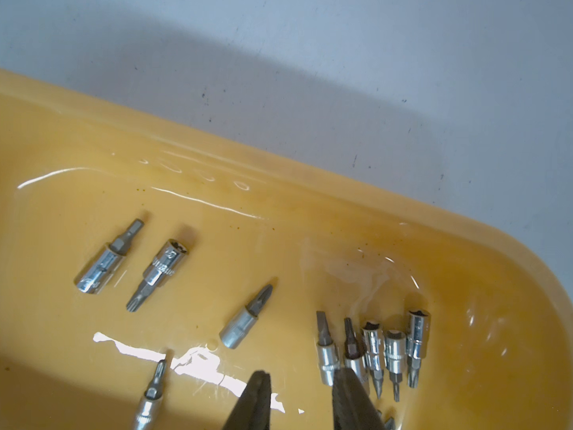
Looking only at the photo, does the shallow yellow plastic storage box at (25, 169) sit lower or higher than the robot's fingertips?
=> higher
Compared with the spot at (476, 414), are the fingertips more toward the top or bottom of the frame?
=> top
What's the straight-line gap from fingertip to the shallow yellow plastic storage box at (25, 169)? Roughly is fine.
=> 6 inches
